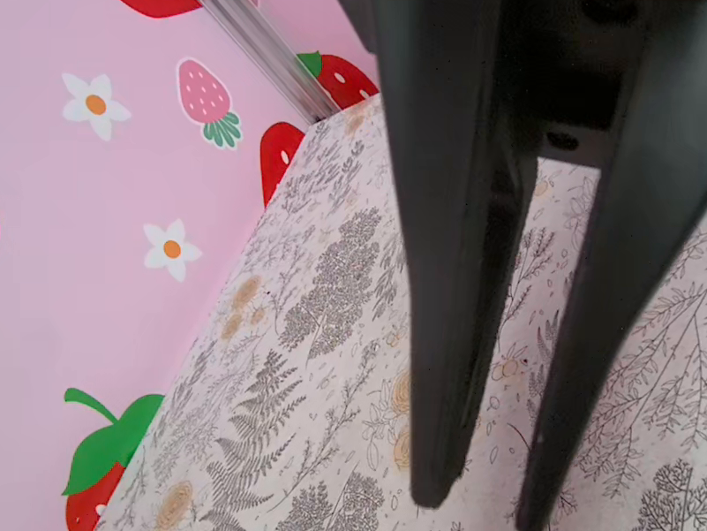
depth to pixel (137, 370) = 25.8 inches
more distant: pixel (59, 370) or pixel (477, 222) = pixel (59, 370)
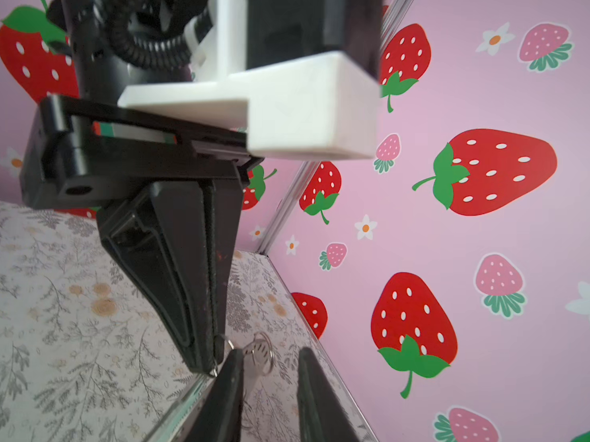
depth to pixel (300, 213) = 34.9 inches
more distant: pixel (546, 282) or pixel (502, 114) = pixel (502, 114)
